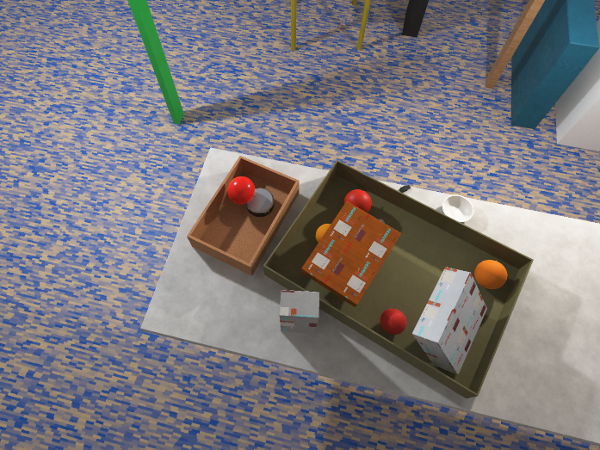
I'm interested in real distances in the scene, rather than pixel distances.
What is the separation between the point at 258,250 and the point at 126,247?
3.338ft

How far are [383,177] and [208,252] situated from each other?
3.803 feet

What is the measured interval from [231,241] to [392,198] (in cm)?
49.5

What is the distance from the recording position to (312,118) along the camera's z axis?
227.1 centimetres

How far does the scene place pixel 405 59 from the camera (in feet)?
8.084

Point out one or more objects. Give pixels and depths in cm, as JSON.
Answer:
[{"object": "box", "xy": [350, 253], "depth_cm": 112.1}, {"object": "bowl", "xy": [458, 208], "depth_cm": 132.1}, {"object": "can", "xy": [261, 203], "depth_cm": 127.7}]

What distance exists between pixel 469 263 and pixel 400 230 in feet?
0.690

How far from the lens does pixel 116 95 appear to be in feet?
7.595

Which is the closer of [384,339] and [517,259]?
[384,339]

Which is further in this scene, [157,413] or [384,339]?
[157,413]

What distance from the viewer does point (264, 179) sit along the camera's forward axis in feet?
4.418

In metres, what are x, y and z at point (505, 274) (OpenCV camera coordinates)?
(0.540, 0.131, 1.160)

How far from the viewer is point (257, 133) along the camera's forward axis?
2221mm

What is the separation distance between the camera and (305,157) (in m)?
2.162

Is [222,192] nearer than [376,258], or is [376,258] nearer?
[376,258]

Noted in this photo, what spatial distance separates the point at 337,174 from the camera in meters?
1.362

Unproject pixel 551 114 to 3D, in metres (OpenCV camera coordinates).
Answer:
(1.317, -0.579, 2.307)

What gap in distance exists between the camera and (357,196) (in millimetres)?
1242
